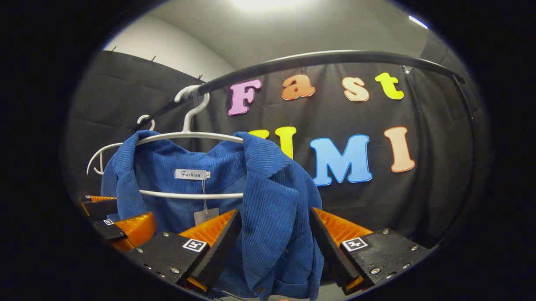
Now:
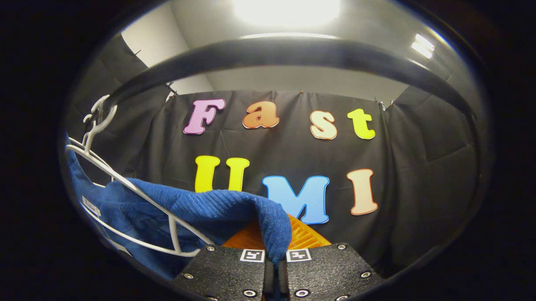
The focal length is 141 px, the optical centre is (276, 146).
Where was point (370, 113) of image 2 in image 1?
[395, 75]
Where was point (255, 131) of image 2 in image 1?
[295, 102]
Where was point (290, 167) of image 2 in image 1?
[332, 129]
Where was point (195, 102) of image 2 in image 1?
[232, 87]
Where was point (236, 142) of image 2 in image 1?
[280, 114]
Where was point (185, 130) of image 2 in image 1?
[229, 112]
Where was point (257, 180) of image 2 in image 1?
[305, 144]
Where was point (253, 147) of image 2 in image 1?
[297, 116]
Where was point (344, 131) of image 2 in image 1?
[375, 93]
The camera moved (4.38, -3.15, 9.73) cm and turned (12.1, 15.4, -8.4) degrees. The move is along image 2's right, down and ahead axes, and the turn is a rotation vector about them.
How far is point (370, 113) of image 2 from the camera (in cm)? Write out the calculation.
In image 1: (395, 75)
Lens distortion: too large to triangulate
Estimated depth ≈ 87.7 cm
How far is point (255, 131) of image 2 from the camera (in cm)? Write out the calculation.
In image 1: (295, 102)
Lens distortion: too large to triangulate
Estimated depth ≈ 80.4 cm
